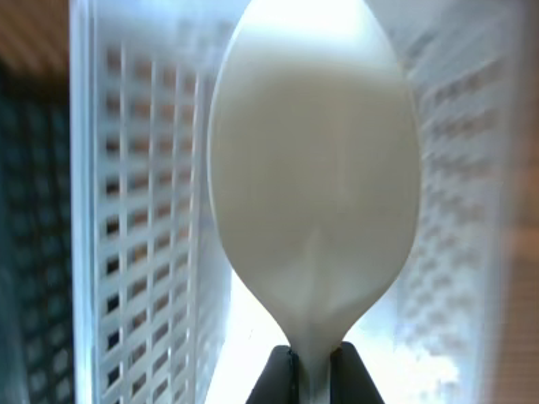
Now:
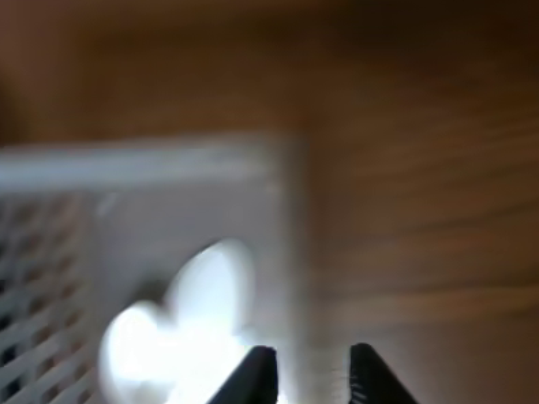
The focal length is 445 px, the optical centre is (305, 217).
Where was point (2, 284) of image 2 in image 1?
[144, 143]
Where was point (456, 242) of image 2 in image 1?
out of view
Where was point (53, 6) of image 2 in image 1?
out of view
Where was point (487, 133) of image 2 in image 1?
out of view
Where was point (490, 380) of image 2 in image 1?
out of view
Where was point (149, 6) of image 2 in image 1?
out of view
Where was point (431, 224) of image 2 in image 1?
out of view
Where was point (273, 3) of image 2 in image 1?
out of view
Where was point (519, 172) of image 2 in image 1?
out of view
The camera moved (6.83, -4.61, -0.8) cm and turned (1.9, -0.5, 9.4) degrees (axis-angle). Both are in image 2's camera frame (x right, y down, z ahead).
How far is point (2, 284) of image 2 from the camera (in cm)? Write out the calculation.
In image 1: (144, 143)
Lens distortion: small
Without the rotation = (144, 143) rotated by (-1.9, 0.5, -9.4) degrees = (140, 185)
Shift in x = 140 - 2 = 138 px
Pixels from centre = 140 - 305 = -165 px
Depth = (focal length * move right - pixels from centre * move ahead) / shift = (445 * 6.83 - (-165) * (-0.8)) / 138 = (3039.35 - 132) / 138 = 2907.35 / 138 = 21.1 cm
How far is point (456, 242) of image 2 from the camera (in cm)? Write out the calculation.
In image 1: out of view, so can't triangulate
Depth by eye ~ 20.9 cm
